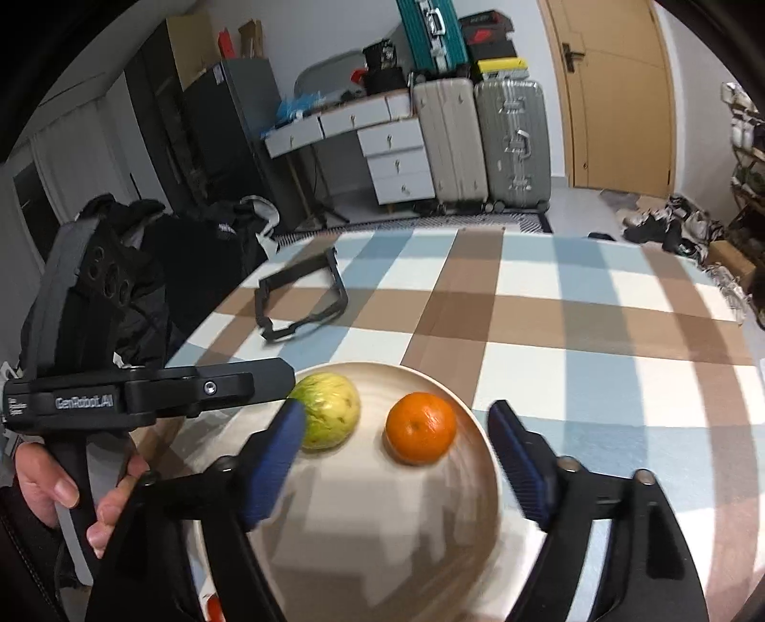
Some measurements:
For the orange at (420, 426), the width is 4.4 cm.
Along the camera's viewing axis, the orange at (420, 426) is 16.7 cm out.
